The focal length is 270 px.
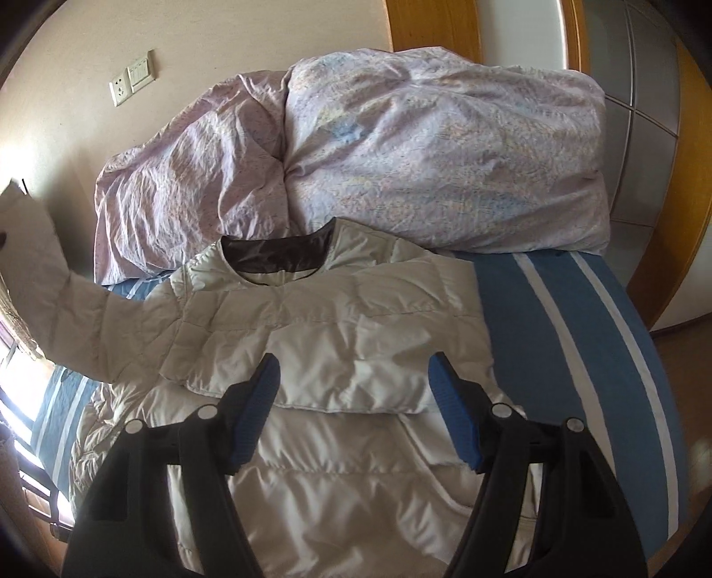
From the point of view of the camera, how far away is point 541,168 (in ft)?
0.982

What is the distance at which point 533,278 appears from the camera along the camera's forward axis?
347 millimetres

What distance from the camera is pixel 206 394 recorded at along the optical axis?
0.782 feet

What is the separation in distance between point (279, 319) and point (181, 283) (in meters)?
0.244

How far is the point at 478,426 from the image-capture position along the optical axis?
68 millimetres

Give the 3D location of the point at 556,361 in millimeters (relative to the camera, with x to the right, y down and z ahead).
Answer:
(238, 83, 249)

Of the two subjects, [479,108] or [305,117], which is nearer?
[479,108]

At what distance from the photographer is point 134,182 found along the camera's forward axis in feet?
1.331

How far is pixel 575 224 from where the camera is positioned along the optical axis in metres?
0.337

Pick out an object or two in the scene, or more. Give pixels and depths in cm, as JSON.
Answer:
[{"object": "puffer jacket", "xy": [347, 347], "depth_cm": 23.9}]

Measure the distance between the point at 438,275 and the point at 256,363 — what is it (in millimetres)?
211

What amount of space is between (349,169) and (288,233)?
14.0cm

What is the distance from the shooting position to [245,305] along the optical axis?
312 mm

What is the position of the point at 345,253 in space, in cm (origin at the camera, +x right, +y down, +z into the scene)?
(-1.3, -5.2, 37.6)

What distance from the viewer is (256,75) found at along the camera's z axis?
334 millimetres

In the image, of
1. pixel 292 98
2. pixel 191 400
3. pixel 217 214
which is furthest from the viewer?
pixel 217 214

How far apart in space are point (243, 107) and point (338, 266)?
0.311 meters

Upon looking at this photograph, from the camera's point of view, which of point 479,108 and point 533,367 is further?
point 479,108
